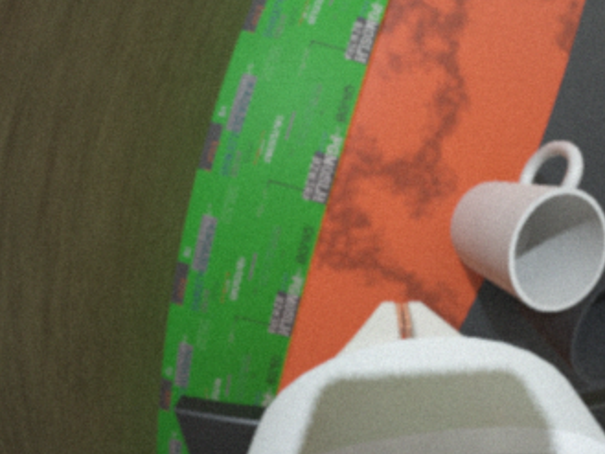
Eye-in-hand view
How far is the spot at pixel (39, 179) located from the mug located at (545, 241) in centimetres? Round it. ~49 cm
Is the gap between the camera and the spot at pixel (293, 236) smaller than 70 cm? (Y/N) N
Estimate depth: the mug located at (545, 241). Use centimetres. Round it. ~27 cm
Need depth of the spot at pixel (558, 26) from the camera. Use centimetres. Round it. ~27 cm
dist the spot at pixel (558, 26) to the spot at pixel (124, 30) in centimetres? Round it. ~49 cm
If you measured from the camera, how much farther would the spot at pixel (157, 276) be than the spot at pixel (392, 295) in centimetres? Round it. ~56 cm
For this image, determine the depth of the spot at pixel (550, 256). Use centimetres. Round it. ~25 cm
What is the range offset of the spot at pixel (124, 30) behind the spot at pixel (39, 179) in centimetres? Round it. ~6 cm
